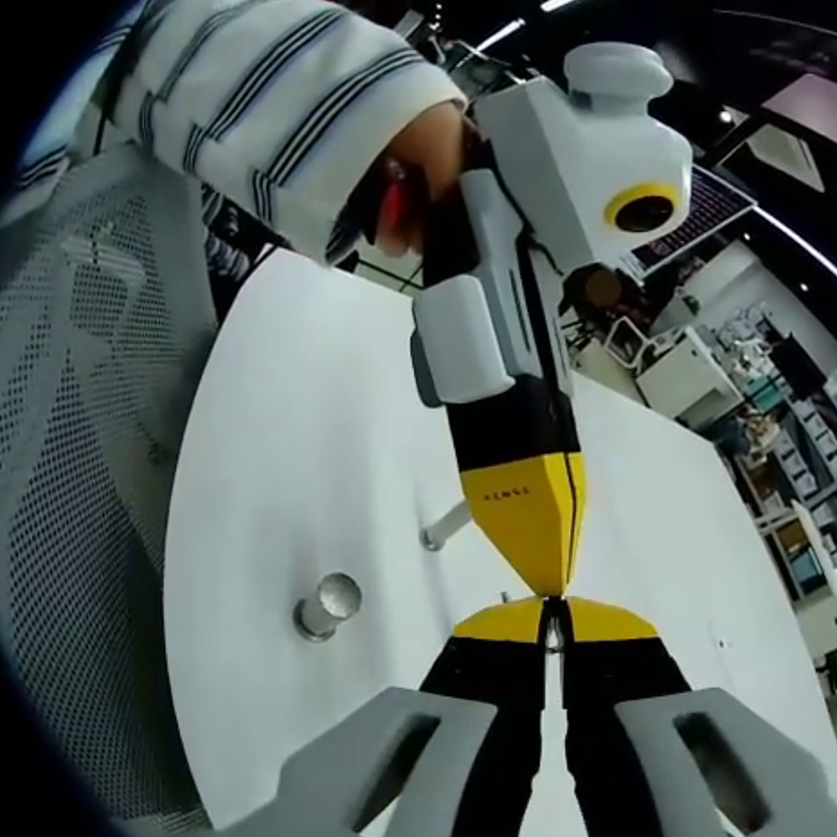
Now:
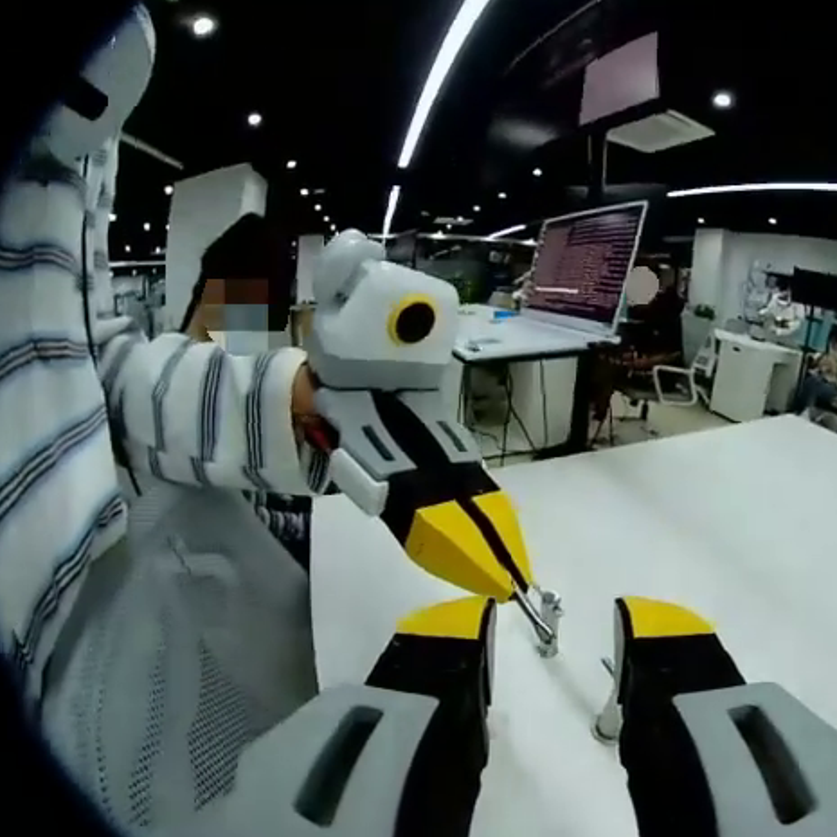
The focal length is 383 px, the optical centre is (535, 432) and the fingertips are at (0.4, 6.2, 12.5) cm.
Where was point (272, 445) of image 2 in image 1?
[322, 168]
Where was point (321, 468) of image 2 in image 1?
[350, 233]
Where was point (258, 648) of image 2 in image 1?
[132, 384]
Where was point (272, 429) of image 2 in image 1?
[340, 147]
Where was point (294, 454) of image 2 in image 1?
[343, 198]
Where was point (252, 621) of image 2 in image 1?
[138, 352]
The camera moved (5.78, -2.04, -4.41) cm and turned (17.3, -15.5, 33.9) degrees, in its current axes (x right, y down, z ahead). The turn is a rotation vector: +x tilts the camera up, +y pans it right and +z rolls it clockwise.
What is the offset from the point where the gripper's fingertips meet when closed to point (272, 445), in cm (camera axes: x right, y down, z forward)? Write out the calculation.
Match in image 1: (322, 168)
Lens distortion: too large to triangulate
Estimated depth ≈ 19.6 cm
Right of the camera ≈ -16.3 cm
Down from the camera ≈ 0.8 cm
From the fingertips = (right, down, depth) - fingertips = (-16.3, 0.8, 19.6) - (0.4, 6.2, 12.5) = (-16.7, -5.4, 7.1) cm
Would the fingertips close on that exact spot? no
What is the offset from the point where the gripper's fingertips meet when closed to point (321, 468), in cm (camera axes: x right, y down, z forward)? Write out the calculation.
Match in image 1: (350, 233)
Lens distortion: too large to triangulate
Estimated depth ≈ 21.6 cm
Right of the camera ≈ -13.7 cm
Down from the camera ≈ 2.3 cm
From the fingertips = (right, down, depth) - fingertips = (-13.7, 2.3, 21.6) - (0.4, 6.2, 12.5) = (-14.1, -3.9, 9.1) cm
Would the fingertips close on that exact spot? no
